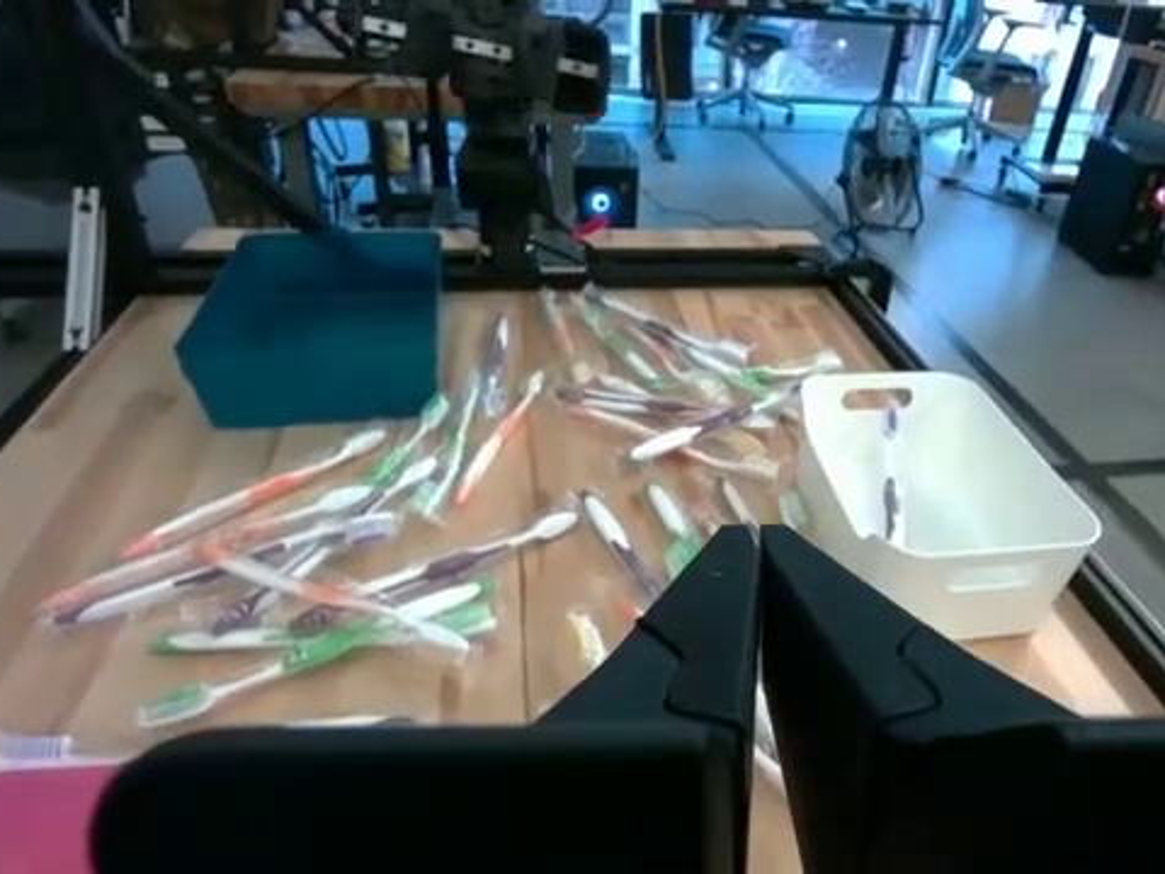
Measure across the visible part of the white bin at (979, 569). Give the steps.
Real span ≈ 20.9 cm
Edges: (803, 398), (1065, 587)
Span in the image = sqrt((1065 - 803)^2 + (587 - 398)^2) = 323 px
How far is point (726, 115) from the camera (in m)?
4.654
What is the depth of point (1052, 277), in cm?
323.9
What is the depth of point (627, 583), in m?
0.497
